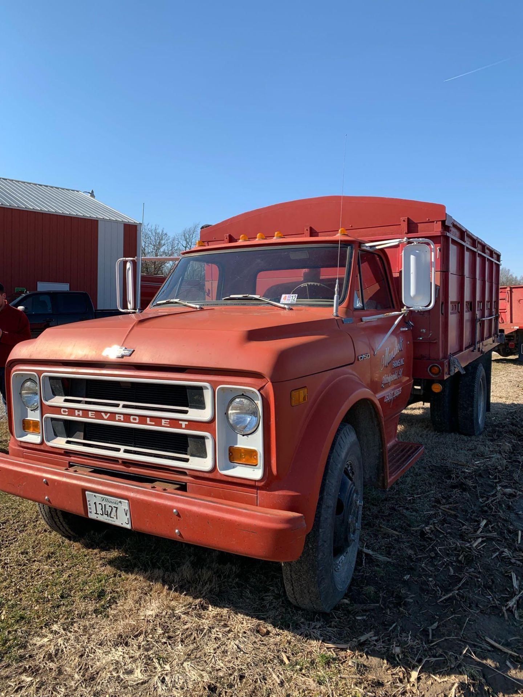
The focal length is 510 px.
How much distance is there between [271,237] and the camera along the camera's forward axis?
5.52 metres

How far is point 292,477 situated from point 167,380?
2.53 ft

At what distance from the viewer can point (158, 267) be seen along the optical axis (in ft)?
74.0

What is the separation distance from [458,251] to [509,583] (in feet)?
12.3

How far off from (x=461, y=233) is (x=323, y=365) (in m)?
3.96

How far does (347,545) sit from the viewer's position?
9.89ft

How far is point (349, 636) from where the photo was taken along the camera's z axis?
2684mm

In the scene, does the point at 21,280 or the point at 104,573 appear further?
the point at 21,280

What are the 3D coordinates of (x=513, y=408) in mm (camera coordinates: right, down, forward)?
(4415, 1054, 8938)

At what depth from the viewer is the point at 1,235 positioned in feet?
51.9

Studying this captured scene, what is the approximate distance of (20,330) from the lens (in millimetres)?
5562

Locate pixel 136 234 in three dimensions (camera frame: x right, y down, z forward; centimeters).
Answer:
(-480, -438, 1955)

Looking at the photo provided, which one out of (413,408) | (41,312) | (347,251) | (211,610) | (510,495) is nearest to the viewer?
(211,610)

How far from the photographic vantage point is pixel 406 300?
3604 mm

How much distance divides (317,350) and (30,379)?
176cm

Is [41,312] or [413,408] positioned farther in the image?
[41,312]

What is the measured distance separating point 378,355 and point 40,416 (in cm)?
234

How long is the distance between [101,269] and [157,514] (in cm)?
1714

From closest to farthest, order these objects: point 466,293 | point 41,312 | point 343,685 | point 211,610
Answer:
point 343,685 → point 211,610 → point 466,293 → point 41,312

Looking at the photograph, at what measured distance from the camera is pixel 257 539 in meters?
2.24

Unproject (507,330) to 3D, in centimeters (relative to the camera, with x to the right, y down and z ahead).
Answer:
(797, -59, 1648)

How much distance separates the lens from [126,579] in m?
3.22

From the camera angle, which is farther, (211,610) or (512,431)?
(512,431)
